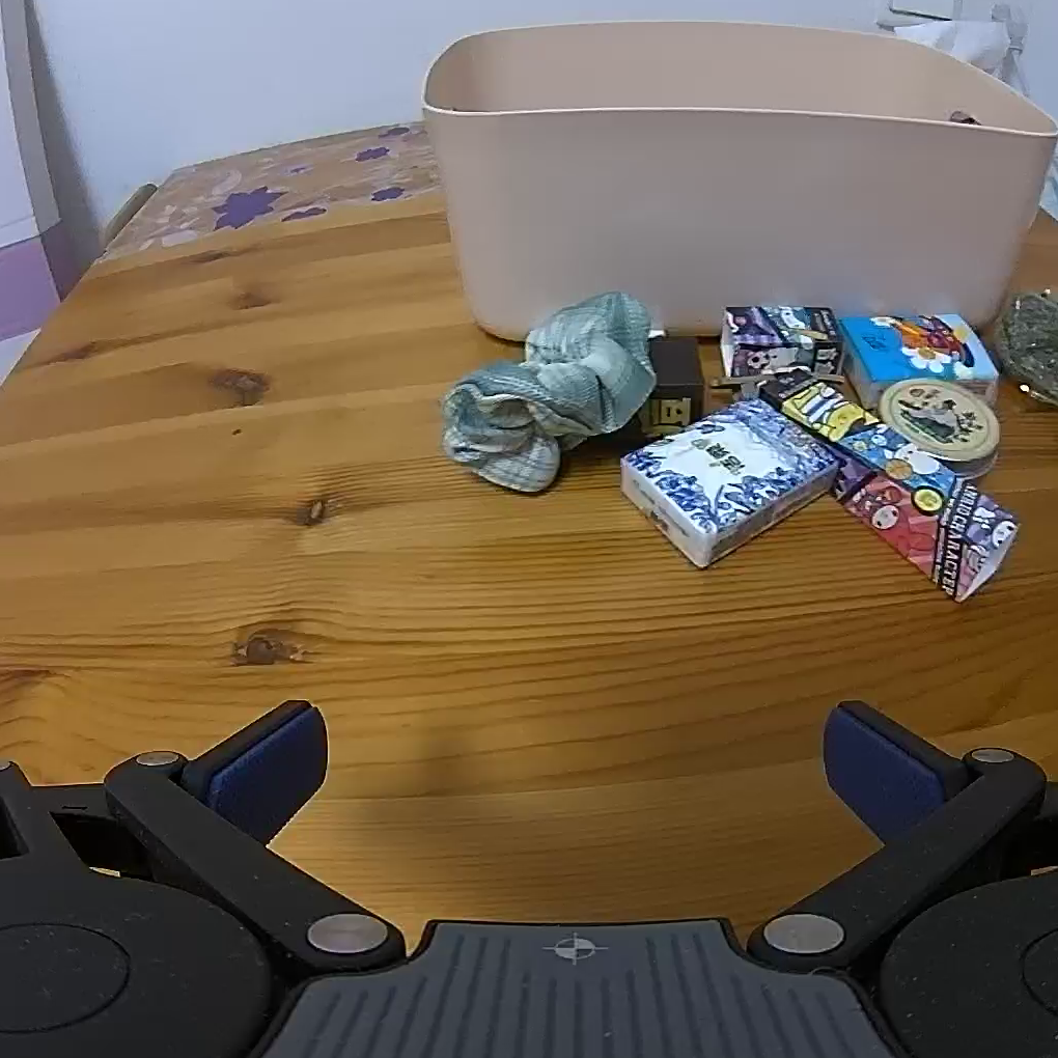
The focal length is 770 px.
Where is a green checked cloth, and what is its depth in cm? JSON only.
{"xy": [549, 390], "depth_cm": 24.7}
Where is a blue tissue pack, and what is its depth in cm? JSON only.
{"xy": [917, 359], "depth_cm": 30.3}
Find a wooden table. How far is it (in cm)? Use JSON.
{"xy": [269, 520], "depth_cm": 28.6}
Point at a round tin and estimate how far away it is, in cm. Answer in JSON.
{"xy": [940, 426], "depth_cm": 27.5}
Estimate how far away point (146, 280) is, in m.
0.45
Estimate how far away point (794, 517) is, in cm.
27.4
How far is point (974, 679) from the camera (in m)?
0.22
